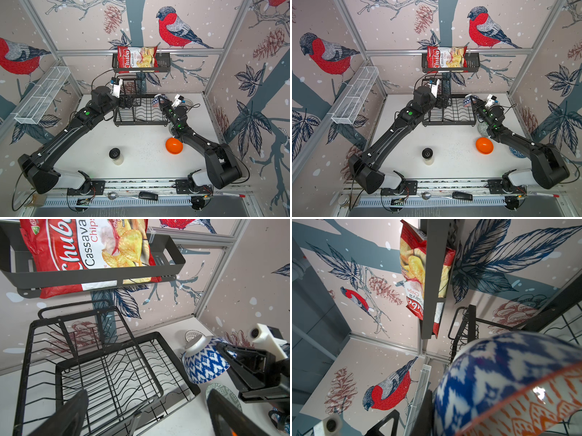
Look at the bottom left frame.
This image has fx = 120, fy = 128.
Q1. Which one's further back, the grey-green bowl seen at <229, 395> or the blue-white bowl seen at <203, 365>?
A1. The grey-green bowl

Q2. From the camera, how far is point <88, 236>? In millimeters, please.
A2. 259 mm

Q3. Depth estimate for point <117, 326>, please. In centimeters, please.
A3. 61.2 cm

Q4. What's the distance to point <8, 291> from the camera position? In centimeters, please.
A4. 34.4 cm

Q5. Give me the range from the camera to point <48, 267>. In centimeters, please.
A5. 23.8 cm

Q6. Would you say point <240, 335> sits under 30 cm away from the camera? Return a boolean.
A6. False

